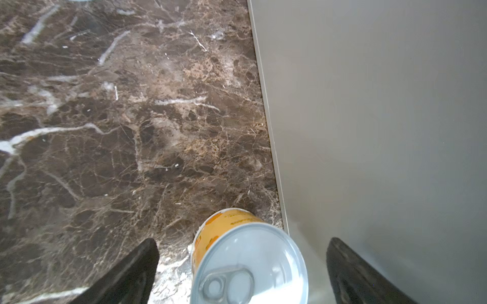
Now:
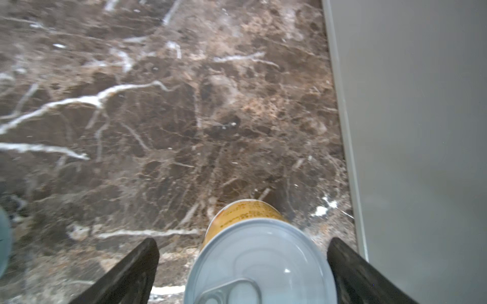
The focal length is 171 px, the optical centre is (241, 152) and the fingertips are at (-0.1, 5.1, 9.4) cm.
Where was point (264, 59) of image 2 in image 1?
[206, 103]
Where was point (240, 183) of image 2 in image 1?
[184, 223]
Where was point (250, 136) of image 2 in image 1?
[193, 176]
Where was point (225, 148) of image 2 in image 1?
[168, 190]
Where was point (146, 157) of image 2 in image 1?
[76, 206]
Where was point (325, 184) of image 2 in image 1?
[262, 215]
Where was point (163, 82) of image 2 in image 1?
[97, 125]
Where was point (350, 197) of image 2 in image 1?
[282, 224]
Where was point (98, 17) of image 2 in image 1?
[12, 50]
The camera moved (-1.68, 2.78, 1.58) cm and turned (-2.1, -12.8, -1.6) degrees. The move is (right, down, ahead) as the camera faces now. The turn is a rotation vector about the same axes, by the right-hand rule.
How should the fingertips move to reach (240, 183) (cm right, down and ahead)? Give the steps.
In image 1: (184, 223)
Lens distortion: small, but non-square pixels can throw off triangulation
Depth by eye: about 14.8 cm
Right of the camera = (x - centre x) * depth / focal length = (240 - 241) * 14.8 / 171 = -0.1 cm
Down from the camera = (y - centre y) * depth / focal length = (183 - 152) * 14.8 / 171 = 2.7 cm
Offset = (right, down, depth) - fingertips = (-0.1, 2.7, 14.8) - (-0.1, 5.1, 9.4) = (0.0, -2.4, 5.4) cm
Is that point where the fingertips would close? no
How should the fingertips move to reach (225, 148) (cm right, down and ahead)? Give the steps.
In image 1: (168, 190)
Lens distortion: small, but non-square pixels can throw off triangulation
Depth by eye: about 15.0 cm
Right of the camera = (x - centre x) * depth / focal length = (225 - 241) * 15.0 / 171 = -1.4 cm
Down from the camera = (y - centre y) * depth / focal length = (148 - 152) * 15.0 / 171 = -0.4 cm
Offset = (right, down, depth) - fingertips = (-1.4, -0.4, 15.0) - (-0.1, 5.1, 9.4) = (-1.3, -5.5, 5.6) cm
Is that point where the fingertips would close? no
